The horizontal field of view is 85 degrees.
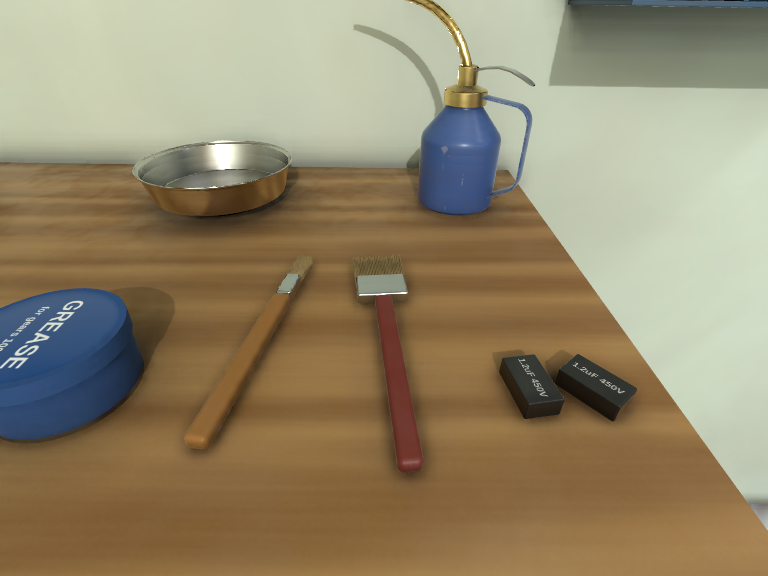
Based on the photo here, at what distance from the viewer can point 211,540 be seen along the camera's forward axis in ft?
0.54

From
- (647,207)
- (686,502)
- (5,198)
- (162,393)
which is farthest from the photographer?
(647,207)

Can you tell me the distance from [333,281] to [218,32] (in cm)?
34.1

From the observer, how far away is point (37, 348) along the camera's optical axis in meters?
0.20

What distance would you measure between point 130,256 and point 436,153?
0.28 m

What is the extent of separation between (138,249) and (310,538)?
292mm

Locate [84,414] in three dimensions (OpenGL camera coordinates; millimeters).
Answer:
(-146, -62, -203)

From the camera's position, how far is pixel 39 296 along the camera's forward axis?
23.1 cm

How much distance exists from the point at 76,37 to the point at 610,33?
1.929ft

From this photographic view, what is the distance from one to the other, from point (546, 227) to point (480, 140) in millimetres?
104

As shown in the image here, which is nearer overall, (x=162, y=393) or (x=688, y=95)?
(x=162, y=393)

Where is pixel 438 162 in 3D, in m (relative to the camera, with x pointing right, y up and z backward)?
(0.051, 0.118, -0.394)

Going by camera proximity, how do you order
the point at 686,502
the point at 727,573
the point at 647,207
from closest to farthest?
the point at 727,573 → the point at 686,502 → the point at 647,207

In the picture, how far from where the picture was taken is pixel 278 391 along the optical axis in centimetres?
22.7

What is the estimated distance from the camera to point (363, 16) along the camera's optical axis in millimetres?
448

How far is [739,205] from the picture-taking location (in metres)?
0.57

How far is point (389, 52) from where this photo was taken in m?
0.47

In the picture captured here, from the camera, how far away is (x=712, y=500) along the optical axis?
0.18m

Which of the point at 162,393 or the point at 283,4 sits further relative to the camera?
the point at 283,4

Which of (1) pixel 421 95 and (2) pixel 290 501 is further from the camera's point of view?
(1) pixel 421 95

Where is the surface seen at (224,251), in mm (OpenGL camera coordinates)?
(-135, 31, -353)

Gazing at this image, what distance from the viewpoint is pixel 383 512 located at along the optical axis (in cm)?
17.4

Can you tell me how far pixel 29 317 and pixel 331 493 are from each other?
0.590 feet
